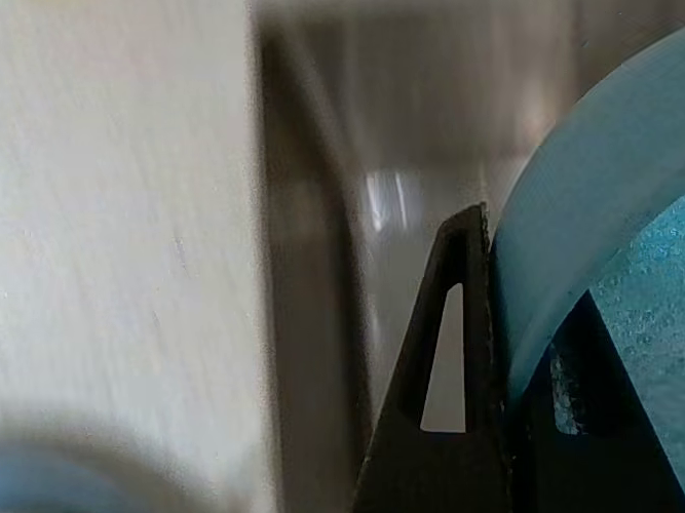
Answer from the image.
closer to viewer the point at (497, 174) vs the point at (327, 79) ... the point at (327, 79)
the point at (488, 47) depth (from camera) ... 35 cm
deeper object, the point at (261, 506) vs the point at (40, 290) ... the point at (40, 290)
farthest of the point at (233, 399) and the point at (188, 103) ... the point at (188, 103)
